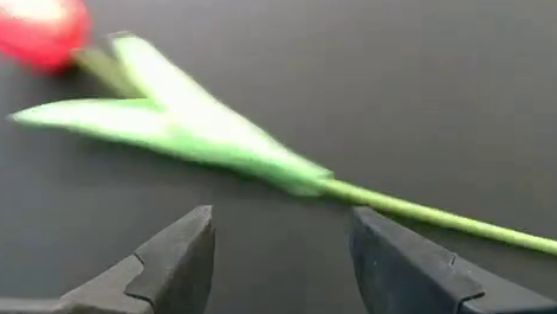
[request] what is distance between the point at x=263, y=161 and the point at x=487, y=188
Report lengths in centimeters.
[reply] 9.1
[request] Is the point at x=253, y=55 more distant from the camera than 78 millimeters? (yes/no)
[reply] yes
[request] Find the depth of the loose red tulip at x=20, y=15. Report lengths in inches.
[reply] 5.0
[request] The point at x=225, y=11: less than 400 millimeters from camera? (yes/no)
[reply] yes
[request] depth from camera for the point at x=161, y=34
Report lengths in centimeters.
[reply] 16.7
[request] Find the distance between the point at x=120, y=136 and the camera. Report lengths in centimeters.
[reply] 14.1
